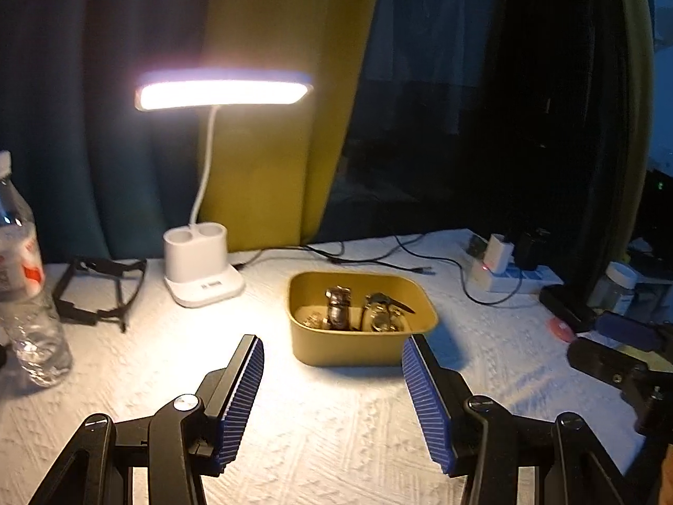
- Estimate the distance from the camera to the white desk lamp.
A) 0.78 metres B) 1.45 metres C) 0.42 metres
- C)
- Estimate the distance from the camera to the yellow tray.
A) 0.55 metres B) 0.31 metres C) 1.76 metres D) 0.99 metres
- B)
- How long does the yellow tray measure from end to end?
A) 0.30 metres B) 0.17 metres
- B)
- Please determine how far apart the white desk lamp at (201, 276) and the yellow tray at (315, 347) are.
A) 0.14 metres B) 0.10 metres C) 0.20 metres D) 0.07 metres
- C)
